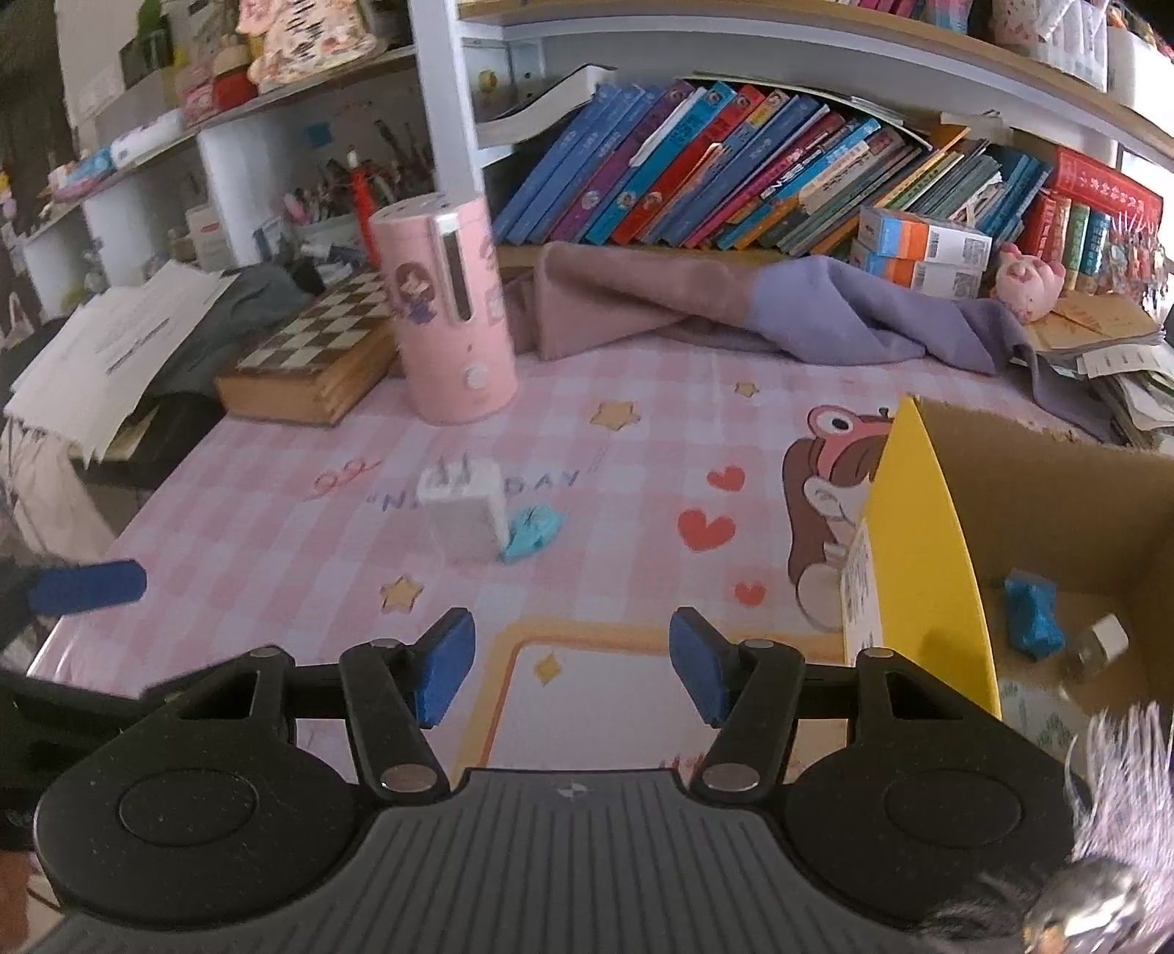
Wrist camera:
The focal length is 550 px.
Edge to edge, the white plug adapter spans 4 centimeters.
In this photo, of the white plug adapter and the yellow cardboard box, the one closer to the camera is the yellow cardboard box.
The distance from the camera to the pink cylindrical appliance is 35 centimeters.
